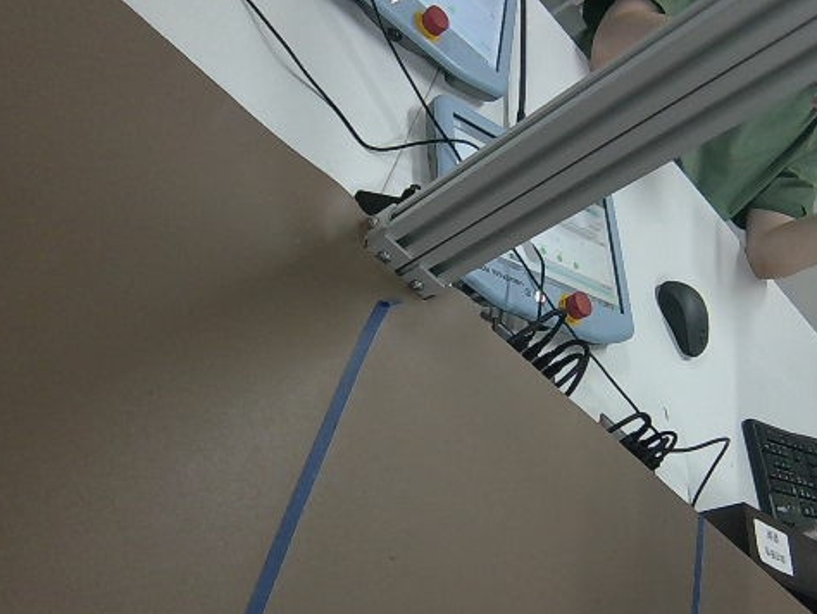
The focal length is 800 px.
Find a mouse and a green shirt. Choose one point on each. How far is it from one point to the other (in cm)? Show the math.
Mouse: pixel (683, 307), depth ≈ 106.5 cm
Green shirt: pixel (767, 162), depth ≈ 134.5 cm
Gap across the image ≈ 34.0 cm
Depth gap = 134.5 - 106.5 = 28.0 cm
Straight-line distance = √(gap across the image² + depth gap²) = √(34.0² + 28.0²) = 44.0 cm
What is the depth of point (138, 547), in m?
0.387
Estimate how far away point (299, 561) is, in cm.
44.6
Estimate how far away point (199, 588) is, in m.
0.401
